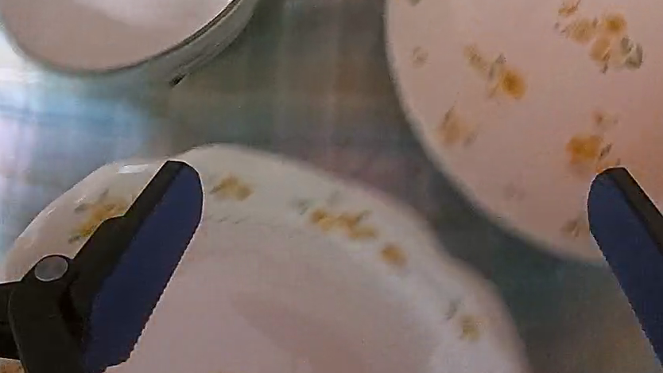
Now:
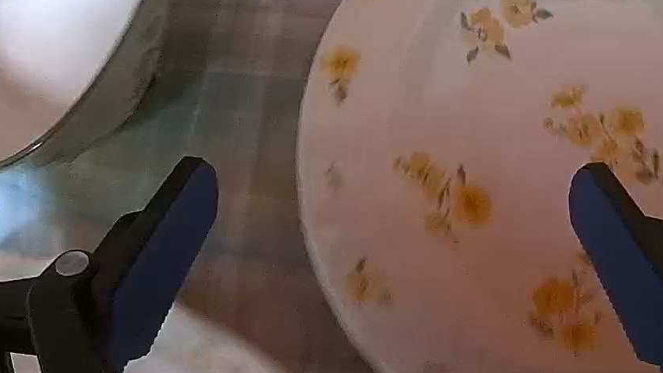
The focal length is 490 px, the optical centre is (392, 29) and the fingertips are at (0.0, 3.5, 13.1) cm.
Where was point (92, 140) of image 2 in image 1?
[205, 59]
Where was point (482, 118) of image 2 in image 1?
[510, 22]
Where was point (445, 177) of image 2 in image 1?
[491, 62]
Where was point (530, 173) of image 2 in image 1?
[548, 63]
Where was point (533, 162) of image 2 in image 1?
[550, 54]
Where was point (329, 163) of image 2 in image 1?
[415, 45]
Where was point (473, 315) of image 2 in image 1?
[529, 154]
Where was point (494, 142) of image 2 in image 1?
[520, 39]
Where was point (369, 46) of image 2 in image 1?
out of view
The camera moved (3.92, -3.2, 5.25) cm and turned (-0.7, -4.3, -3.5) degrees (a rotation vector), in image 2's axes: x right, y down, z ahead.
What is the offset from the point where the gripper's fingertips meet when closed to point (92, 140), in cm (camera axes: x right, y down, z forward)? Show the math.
In image 1: (205, 59)
Lens distortion: too large to triangulate
Estimated depth ≈ 12.3 cm
Right of the camera ≈ -8.9 cm
Down from the camera ≈ 3.3 cm
Offset = (right, down, depth) - fingertips = (-8.9, 3.3, 12.3) - (0.0, 3.5, 13.1) = (-8.9, -0.2, -0.8) cm
Between the fingers? no
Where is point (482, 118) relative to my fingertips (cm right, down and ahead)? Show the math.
In image 1: (510, 22)
Lens distortion: small
With the camera's turn undone = (510, 22) rotated by (0.7, 4.3, 3.5) degrees = (550, 24)
Parallax in y = 24 - 118 = -94 px
Pixels from centre = 24 - 29 = -5 px
Depth = (focal length * move down - pixels from centre * move ahead) / parallax = (490 * (-3.2) - (-5) * 5.25) / (-94) = (-1568 - (-26.25)) / (-94) = -1541.75 / (-94) = 16.4 cm
Right of the camera = (x - centre x) * depth / focal length = (482 - 392) * 16.4 / 490 = 3.0 cm
Down from the camera = (y - centre y) * depth / focal length = (118 - 29) * 16.4 / 490 = 3.0 cm
Offset = (right, down, depth) - fingertips = (3.0, 3.0, 16.4) - (0.0, 3.5, 13.1) = (3.0, -0.5, 3.3) cm
Between the fingers? no
